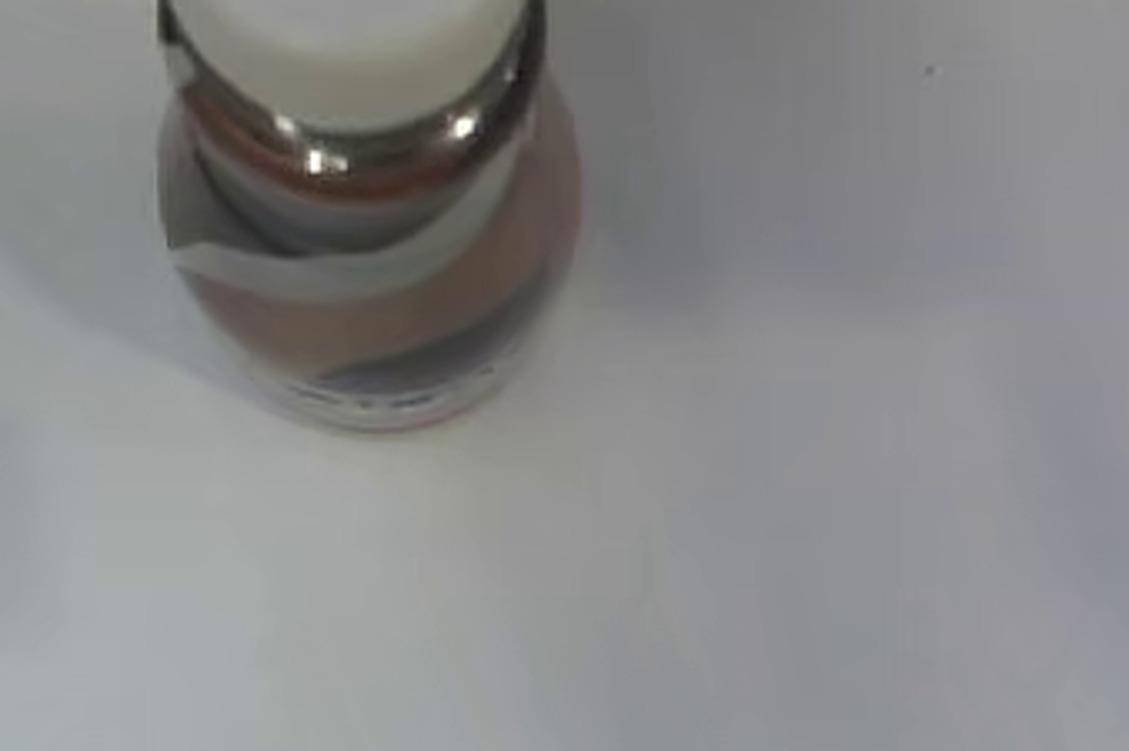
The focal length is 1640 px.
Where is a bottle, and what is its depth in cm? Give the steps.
Location: (369, 158)
Edges: (175, 87), (549, 78)
Span in pixels = sqrt((549 - 175)^2 + (87 - 78)^2) = 374 px
Real span ≈ 3.7 cm
Distance from the camera = focal length * real span / span in pixels = 1640 * 3.7 / 374 = 16.2 cm
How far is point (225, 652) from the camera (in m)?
0.292
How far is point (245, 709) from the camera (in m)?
0.291
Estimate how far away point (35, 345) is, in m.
0.294
